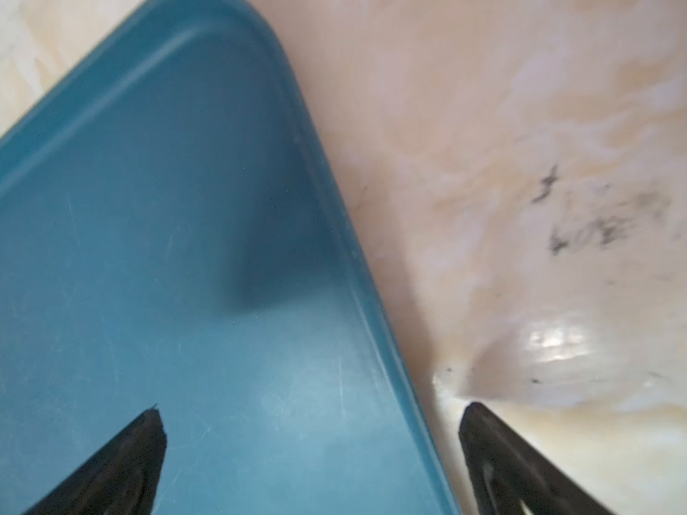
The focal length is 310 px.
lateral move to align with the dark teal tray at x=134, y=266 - Left by 0.080 meters.
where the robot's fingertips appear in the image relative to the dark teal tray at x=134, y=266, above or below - Below.
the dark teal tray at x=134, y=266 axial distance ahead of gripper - 0.055 meters.
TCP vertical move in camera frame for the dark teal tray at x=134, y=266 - Up.
